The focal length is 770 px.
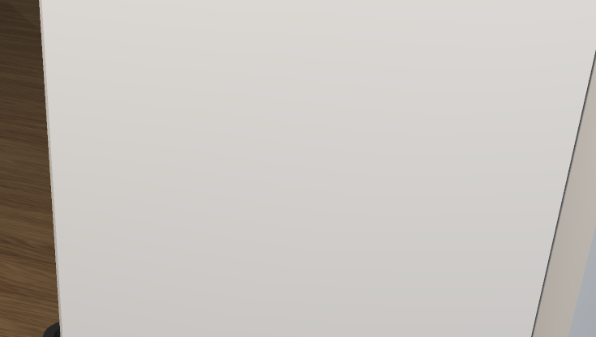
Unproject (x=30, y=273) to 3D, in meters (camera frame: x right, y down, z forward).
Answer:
(-0.340, 0.133, 0.980)

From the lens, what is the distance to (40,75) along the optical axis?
173.3cm

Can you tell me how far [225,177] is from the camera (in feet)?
0.839

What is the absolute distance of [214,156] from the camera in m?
0.253

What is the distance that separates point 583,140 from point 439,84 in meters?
0.051

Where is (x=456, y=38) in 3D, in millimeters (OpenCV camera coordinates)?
(48, -39, 232)

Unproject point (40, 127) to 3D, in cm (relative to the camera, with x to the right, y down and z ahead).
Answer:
(-48.2, -7.7, 144.3)

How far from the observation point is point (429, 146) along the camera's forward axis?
24.6 cm

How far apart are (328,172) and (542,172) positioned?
0.069 m

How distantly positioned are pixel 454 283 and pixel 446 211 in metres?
0.028

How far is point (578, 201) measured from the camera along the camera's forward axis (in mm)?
252

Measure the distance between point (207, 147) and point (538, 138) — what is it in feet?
0.348

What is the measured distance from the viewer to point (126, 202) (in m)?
0.262

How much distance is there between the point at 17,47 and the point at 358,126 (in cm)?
185.8

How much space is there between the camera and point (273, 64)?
0.239m

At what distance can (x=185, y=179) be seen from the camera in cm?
25.7

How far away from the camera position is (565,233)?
0.848ft
